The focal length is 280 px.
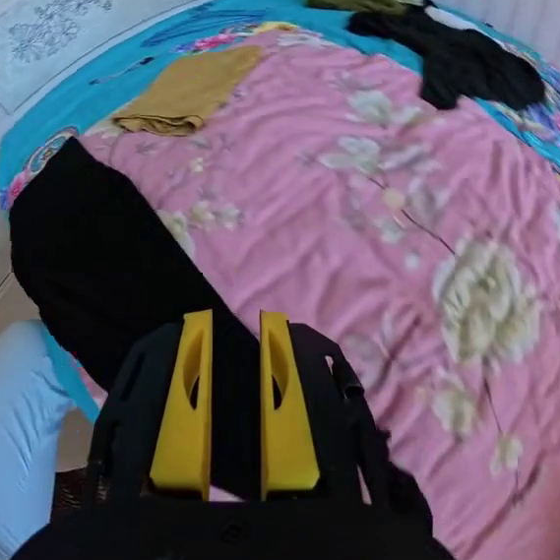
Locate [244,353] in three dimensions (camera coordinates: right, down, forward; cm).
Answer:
(-3.9, 8.2, 30.0)

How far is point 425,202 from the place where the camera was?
0.374 meters

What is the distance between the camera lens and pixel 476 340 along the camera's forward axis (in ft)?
0.957

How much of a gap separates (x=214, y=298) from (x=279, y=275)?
0.084 m

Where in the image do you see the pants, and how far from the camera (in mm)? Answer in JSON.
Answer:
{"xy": [106, 265], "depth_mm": 351}

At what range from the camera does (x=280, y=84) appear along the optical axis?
1.616 ft

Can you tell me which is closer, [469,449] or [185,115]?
[469,449]

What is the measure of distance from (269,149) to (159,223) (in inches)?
8.15

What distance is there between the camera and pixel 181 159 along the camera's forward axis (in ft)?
1.381

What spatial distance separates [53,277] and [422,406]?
1.798 ft

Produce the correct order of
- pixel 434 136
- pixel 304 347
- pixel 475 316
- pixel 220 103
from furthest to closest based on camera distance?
pixel 220 103
pixel 434 136
pixel 475 316
pixel 304 347

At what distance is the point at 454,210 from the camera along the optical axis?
364 millimetres

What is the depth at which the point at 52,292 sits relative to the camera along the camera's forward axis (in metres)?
0.338

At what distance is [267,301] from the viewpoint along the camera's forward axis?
1.063 feet

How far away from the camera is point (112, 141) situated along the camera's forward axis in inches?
18.57

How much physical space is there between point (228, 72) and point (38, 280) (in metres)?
0.581

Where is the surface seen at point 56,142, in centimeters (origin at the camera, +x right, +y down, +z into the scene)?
(-58.1, -40.2, 54.6)

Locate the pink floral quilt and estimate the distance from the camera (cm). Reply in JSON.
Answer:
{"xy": [450, 226], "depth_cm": 35.6}

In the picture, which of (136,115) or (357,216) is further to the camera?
(136,115)
